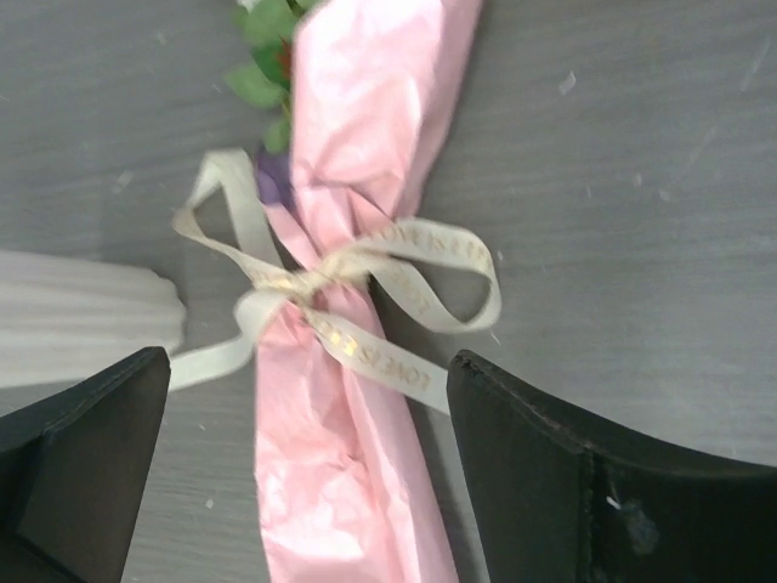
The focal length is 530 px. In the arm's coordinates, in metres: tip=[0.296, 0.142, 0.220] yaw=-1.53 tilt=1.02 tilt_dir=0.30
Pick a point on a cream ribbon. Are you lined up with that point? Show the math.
Cream ribbon: pixel (418, 239)
Where the gripper would land, going straight down: (432, 353)
Error right in the picture ≈ 0.000 m
Error up in the picture ≈ 0.068 m
Picture right, in the arm's axes = (cos(yaw), sin(yaw)) = (cos(-1.53), sin(-1.53)) = (0.041, -0.999)
Picture up, in the arm's axes = (-sin(yaw), cos(yaw)) = (0.999, 0.041)
Move = error right × picture right + error up × picture up = 0.000 × (0.041, -0.999) + 0.068 × (0.999, 0.041) = (0.068, 0.003) m
Goal = tip + move = (0.296, 0.142) + (0.068, 0.003) = (0.364, 0.145) m
Distance to move = √(0.068² + 0.003²) = 0.068 m
Lined up (within 0.02 m)? 0.068 ≥ 0.02, so no
